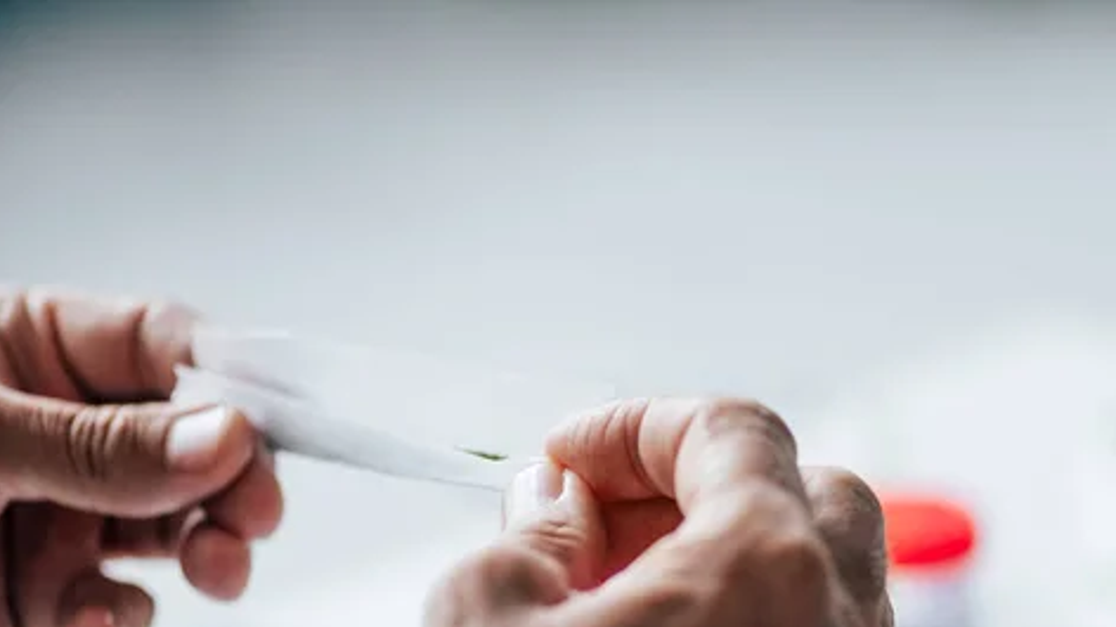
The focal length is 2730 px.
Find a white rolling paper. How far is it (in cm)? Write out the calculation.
Location: (381, 408)
Endpoints: (178, 375), (608, 398)
Size in pixels = sqrt((608 - 178)^2 + (398 - 375)^2) = 431 px
Real size ≈ 10.6 cm
Distance = focal length * real size / size in pixels = 2730 * 10.6 / 431 = 67.1 cm
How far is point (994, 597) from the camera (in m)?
0.873
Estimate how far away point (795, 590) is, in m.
0.552
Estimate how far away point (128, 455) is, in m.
0.714
